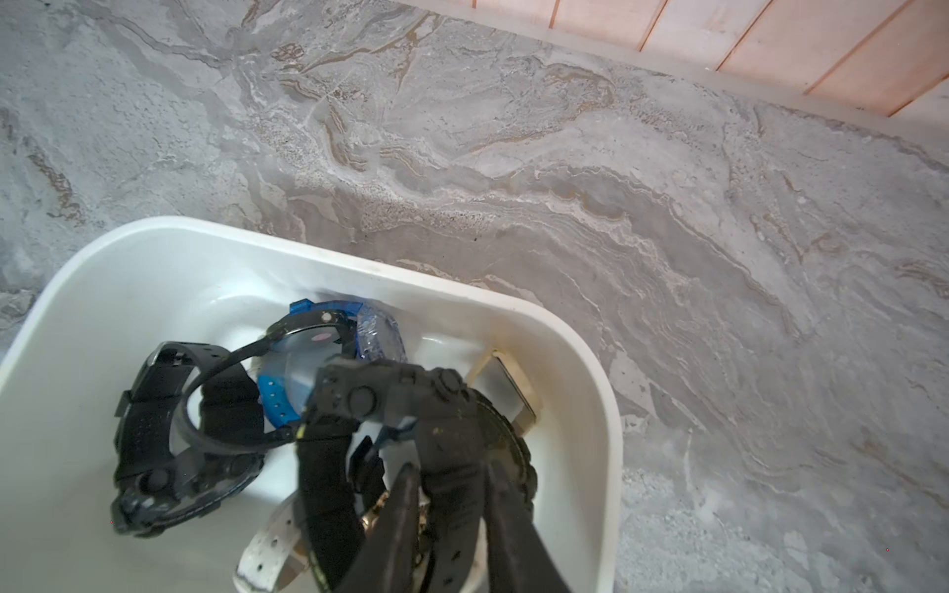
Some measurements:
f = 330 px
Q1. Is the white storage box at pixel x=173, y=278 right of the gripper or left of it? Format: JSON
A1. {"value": "left"}

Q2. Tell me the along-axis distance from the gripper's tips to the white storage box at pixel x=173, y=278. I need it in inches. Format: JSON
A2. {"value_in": 3.6}

